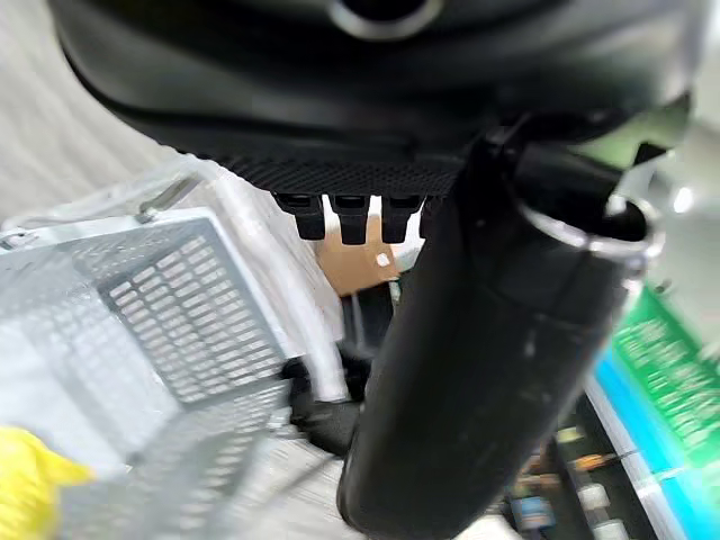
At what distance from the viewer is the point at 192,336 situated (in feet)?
1.566

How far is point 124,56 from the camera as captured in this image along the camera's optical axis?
46 mm

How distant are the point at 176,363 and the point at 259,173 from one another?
0.500 meters

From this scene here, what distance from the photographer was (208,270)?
1.478 ft

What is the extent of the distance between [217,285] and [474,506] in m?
0.448

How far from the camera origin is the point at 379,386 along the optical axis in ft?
0.263

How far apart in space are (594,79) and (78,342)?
564 millimetres

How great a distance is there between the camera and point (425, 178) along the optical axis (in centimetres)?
8.0

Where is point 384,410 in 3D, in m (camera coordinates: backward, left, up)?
(-0.079, -0.001, -0.029)

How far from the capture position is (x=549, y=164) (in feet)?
0.165

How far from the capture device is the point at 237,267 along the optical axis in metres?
0.445

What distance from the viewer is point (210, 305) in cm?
46.5

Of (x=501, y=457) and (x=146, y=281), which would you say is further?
(x=146, y=281)

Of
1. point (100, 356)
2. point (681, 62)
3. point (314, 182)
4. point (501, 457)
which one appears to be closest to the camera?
point (681, 62)

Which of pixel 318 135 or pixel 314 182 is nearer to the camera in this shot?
pixel 318 135

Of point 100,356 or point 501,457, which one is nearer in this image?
point 501,457

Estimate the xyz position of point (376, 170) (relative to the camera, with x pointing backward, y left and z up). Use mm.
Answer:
(-78, 0, 27)

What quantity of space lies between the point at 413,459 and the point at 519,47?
3.07 inches

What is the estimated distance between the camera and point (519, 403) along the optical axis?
6.0 cm

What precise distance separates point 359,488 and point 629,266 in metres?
0.087

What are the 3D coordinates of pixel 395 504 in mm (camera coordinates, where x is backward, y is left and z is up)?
(-88, -4, -56)

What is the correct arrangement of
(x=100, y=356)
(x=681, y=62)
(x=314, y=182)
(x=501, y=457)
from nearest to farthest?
1. (x=681, y=62)
2. (x=501, y=457)
3. (x=314, y=182)
4. (x=100, y=356)

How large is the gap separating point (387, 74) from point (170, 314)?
1.692 ft
